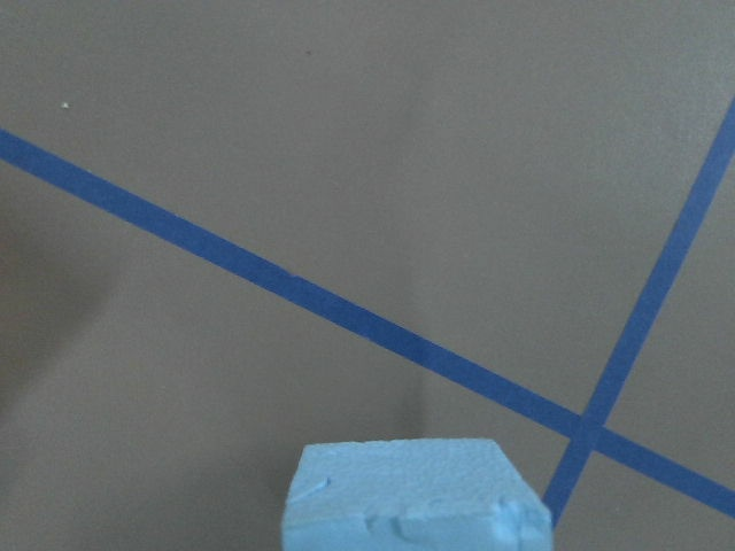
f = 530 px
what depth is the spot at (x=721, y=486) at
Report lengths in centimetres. 21.7
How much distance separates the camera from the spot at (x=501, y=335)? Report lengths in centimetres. 20.8
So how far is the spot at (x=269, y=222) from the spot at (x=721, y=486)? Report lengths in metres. 0.211
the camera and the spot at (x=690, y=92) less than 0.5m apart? yes
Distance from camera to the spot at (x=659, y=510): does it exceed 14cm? yes
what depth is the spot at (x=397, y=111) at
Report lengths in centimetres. 20.3
